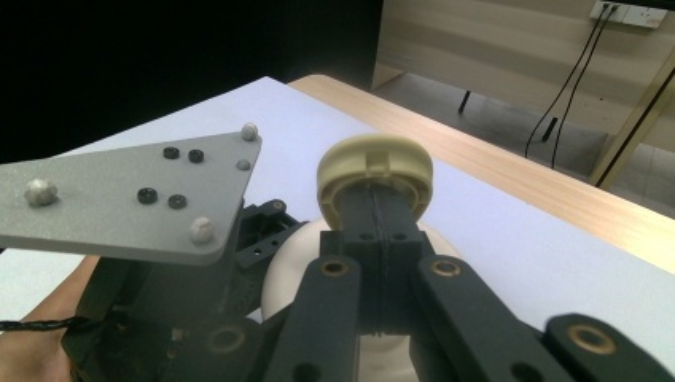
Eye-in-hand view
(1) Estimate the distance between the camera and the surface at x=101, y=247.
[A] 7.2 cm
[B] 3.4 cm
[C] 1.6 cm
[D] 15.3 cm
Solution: [A]
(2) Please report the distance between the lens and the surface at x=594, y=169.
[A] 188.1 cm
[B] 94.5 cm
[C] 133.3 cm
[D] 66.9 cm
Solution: [C]
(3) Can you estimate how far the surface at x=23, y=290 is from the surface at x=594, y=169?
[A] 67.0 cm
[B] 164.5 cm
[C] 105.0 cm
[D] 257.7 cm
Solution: [B]
